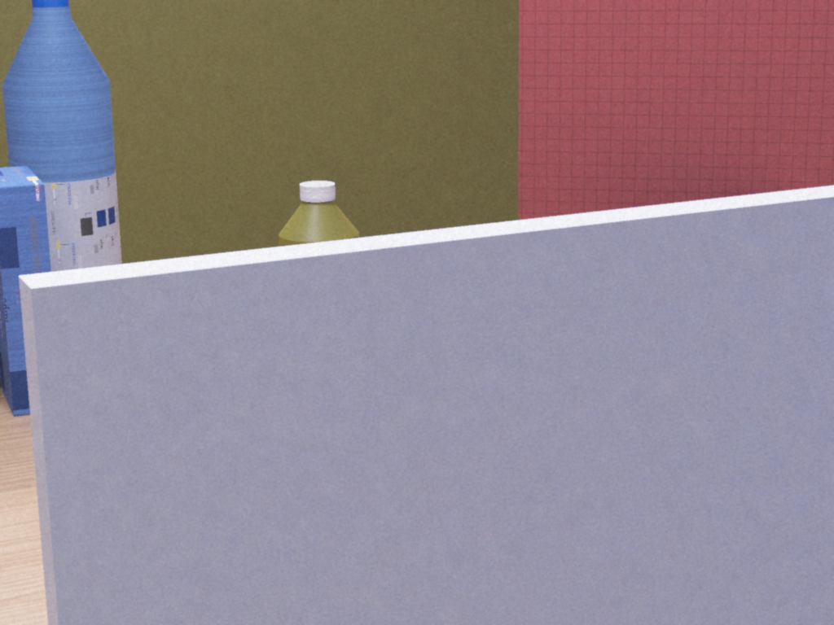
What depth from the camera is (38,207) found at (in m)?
1.105

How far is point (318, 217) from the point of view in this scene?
126.8 cm

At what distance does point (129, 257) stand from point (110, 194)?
0.508 meters

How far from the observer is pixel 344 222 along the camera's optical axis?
50.31 inches

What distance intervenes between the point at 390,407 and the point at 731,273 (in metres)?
0.156

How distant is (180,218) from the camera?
1783 millimetres

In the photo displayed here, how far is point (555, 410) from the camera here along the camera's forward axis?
1.913 ft

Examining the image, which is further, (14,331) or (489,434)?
(14,331)

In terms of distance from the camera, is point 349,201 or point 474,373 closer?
point 474,373

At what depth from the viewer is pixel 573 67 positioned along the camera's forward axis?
3871 mm

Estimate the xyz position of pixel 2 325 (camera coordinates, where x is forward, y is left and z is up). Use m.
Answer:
(1.143, 0.317, -0.010)

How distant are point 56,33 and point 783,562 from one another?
80.5 centimetres

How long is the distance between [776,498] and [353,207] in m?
1.274

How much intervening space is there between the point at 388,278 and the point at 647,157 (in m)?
3.431

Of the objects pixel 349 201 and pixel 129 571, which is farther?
pixel 349 201

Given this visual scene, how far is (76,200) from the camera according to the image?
1242mm

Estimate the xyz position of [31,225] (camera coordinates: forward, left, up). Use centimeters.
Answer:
(110.6, 28.5, 6.5)

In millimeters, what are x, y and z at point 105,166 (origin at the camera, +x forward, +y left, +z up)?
(1256, 262, 123)

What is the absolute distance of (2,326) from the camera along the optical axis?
113.8cm

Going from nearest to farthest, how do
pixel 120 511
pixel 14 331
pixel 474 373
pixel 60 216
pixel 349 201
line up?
pixel 120 511, pixel 474 373, pixel 14 331, pixel 60 216, pixel 349 201

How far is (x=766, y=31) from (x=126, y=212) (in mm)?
2414

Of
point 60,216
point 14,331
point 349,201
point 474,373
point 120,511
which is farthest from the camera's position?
point 349,201

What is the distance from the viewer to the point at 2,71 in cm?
165.6
